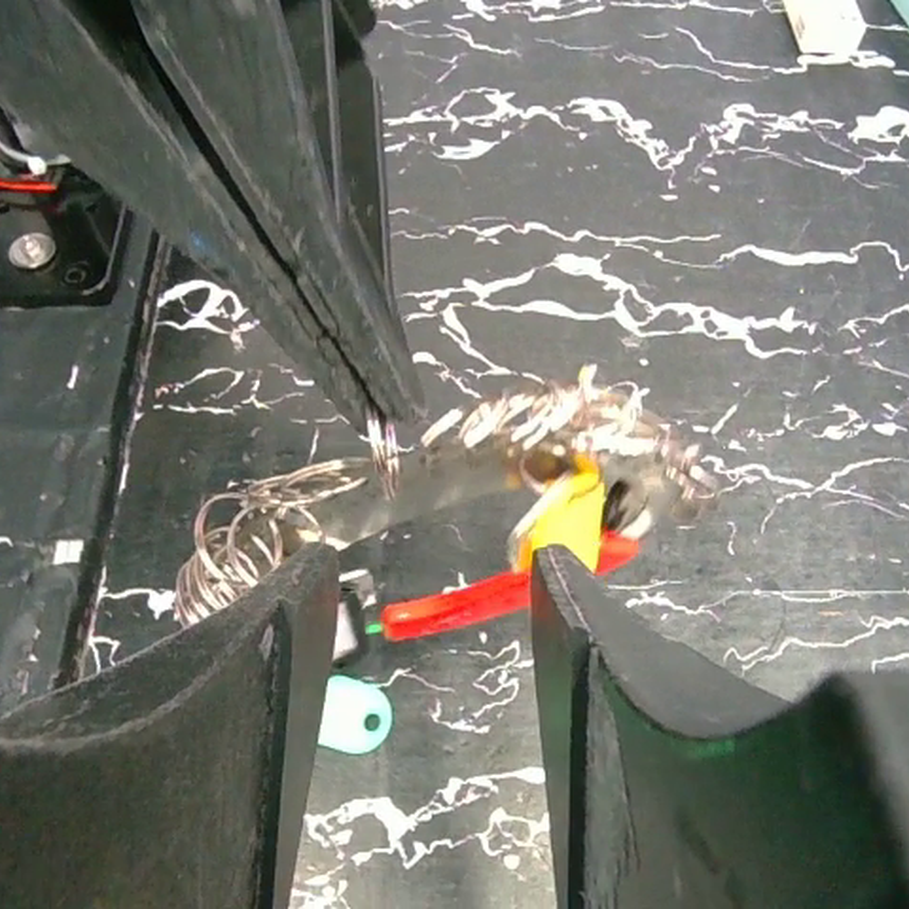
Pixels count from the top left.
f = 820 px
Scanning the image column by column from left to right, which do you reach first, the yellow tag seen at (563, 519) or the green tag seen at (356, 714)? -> The green tag
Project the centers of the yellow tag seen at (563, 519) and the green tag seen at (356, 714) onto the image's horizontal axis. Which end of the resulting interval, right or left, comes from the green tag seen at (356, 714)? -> Left
